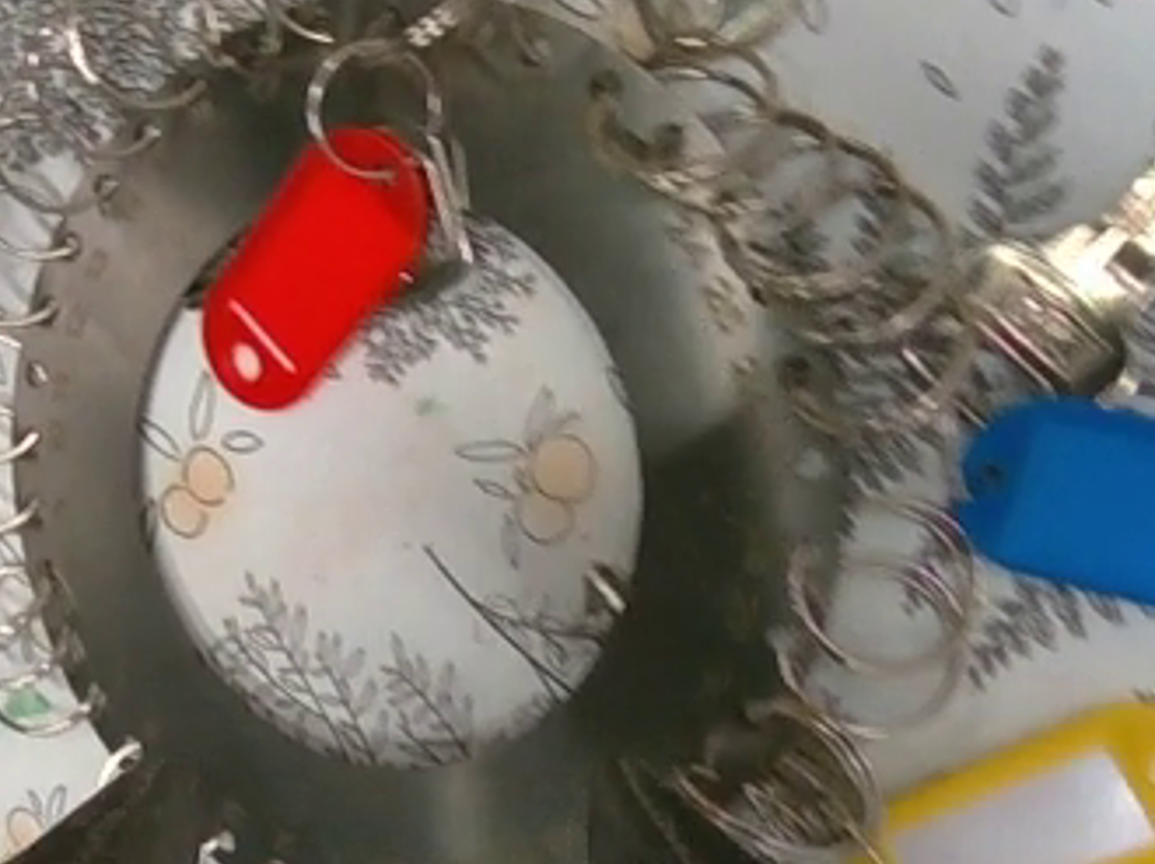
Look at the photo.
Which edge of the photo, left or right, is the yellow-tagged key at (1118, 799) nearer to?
right
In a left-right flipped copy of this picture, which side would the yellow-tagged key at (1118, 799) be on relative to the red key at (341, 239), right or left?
left
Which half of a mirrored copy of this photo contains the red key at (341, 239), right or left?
right
